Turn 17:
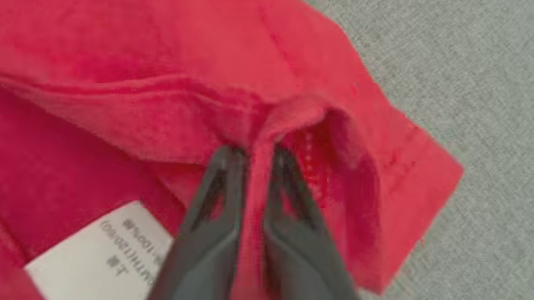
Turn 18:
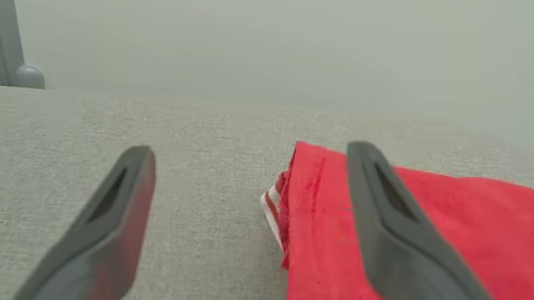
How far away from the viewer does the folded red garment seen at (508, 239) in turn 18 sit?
The folded red garment seen at (508, 239) in turn 18 sits about 25.0 cm away.
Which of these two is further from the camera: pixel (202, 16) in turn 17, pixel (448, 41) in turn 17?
Pixel (448, 41) in turn 17 is deeper.
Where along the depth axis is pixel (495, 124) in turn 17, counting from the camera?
Estimated at 19.6 cm.
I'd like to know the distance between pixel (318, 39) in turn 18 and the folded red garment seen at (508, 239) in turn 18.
49.9 cm
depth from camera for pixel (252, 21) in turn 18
That's 68.1 cm.
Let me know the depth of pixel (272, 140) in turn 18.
Pixel (272, 140) in turn 18 sits about 39.5 cm away.
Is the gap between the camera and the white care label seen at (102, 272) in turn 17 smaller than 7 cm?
No
